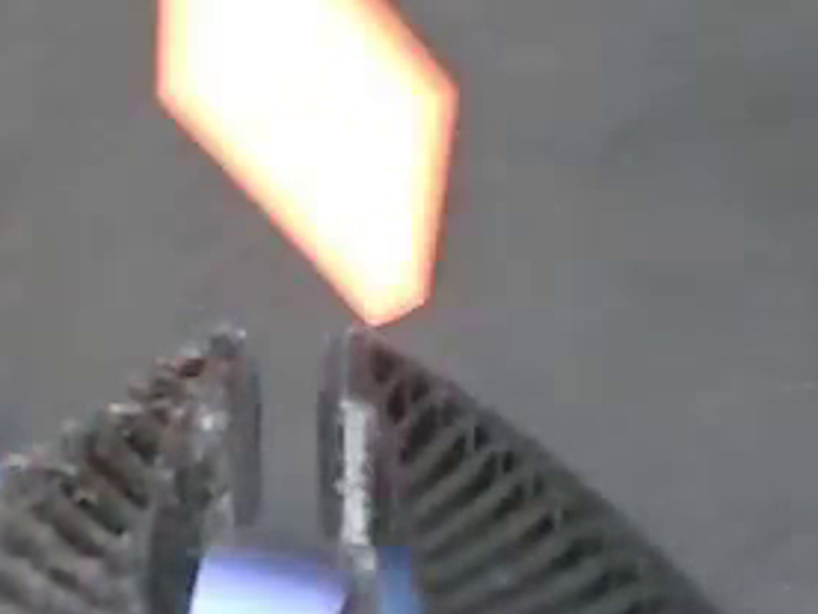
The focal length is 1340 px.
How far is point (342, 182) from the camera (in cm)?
20.2
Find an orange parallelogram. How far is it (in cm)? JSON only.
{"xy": [294, 72], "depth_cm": 19.5}
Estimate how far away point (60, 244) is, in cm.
20.7
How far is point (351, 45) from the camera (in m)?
0.192
